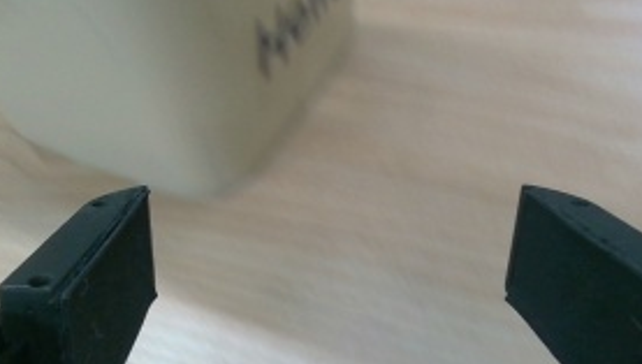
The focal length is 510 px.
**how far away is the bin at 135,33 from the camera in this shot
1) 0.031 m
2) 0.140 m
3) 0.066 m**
2

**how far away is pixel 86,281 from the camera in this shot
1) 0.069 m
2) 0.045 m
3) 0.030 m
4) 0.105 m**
1

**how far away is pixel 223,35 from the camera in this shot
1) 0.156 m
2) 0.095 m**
1

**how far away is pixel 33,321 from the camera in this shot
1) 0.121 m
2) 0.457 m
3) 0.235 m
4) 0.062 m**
4

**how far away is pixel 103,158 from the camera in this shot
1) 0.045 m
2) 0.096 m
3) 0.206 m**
3

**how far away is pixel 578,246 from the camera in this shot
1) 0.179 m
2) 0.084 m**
2

